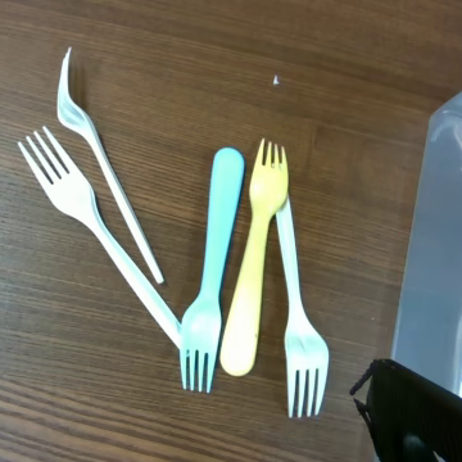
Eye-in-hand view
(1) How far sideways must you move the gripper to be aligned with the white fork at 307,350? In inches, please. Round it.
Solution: right by 3 in
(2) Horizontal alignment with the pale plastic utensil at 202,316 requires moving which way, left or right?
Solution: right
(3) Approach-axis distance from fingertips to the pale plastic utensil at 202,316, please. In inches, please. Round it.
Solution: 6 in
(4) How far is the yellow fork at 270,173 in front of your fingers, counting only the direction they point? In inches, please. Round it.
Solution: 8 in
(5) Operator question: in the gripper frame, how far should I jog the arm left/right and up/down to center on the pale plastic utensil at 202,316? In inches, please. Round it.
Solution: right by 1 in / down by 4 in
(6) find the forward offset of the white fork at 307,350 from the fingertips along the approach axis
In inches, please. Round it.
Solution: 5 in
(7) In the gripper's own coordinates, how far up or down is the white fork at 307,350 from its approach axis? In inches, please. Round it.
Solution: down by 4 in
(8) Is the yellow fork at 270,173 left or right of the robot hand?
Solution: right
